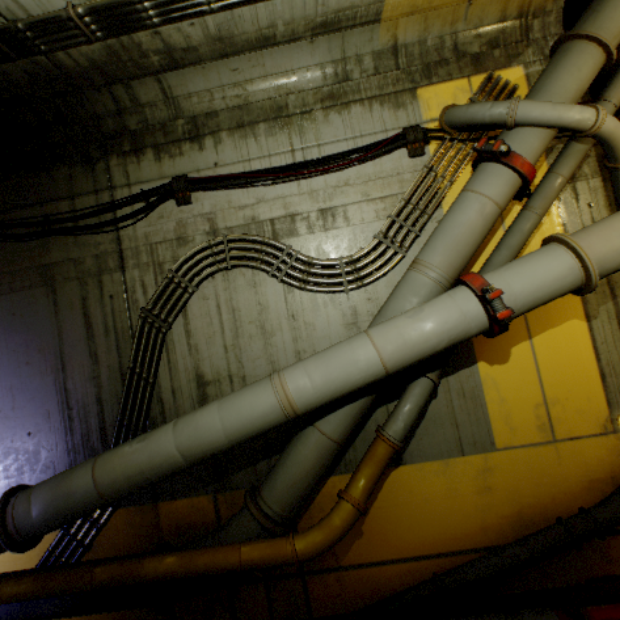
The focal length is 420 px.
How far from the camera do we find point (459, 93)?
522 cm

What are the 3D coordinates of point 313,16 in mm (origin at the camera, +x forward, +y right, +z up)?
(4459, 34, 3285)

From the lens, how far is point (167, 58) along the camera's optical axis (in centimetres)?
460

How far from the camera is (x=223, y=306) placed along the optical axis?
5.26 meters

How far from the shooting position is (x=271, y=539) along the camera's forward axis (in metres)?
4.28

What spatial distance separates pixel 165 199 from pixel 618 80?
17.9 feet

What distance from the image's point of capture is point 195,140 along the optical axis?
17.3ft

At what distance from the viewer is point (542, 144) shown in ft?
14.8

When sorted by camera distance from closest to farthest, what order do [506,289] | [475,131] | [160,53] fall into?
[506,289]
[160,53]
[475,131]

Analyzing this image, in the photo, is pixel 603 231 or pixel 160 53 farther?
pixel 160 53

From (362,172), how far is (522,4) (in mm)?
2722

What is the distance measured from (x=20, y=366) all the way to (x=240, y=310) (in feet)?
9.90

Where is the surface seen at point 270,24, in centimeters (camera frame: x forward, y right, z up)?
(443, -45, 320)

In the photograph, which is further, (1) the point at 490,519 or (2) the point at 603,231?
(1) the point at 490,519

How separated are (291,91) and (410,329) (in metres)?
3.46

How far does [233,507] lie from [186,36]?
5514 millimetres

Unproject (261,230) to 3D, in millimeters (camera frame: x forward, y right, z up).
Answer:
(5252, -636, 1031)

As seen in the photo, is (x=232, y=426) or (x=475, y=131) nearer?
(x=232, y=426)

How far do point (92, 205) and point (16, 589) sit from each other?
4.32m

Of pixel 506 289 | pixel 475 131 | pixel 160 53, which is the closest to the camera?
pixel 506 289

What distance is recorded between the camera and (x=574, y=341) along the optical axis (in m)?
5.20

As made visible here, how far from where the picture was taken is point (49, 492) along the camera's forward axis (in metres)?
4.10

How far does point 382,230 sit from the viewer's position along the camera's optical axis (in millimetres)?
5148
